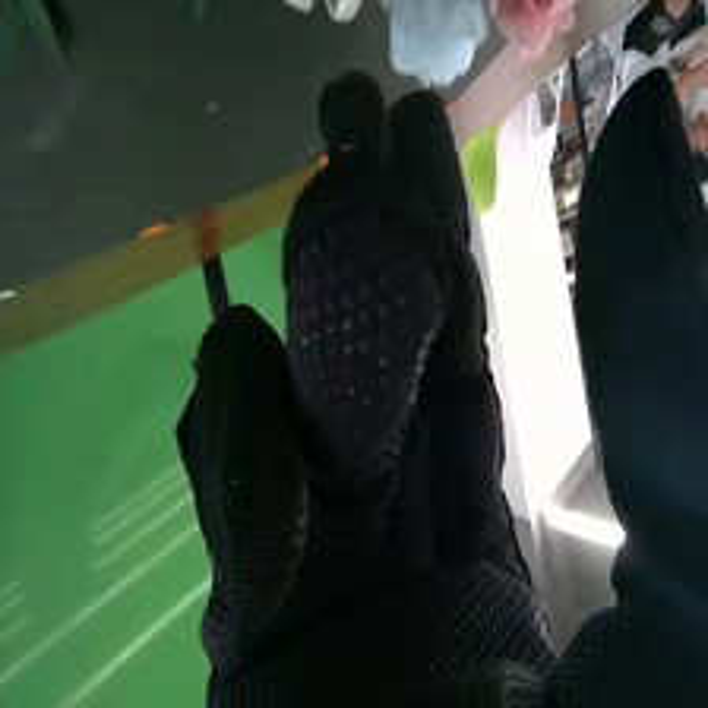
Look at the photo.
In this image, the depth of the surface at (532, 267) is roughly 2.69 m.
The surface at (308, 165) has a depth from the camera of 0.32 m.
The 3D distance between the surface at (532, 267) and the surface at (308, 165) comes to 2.75 m.
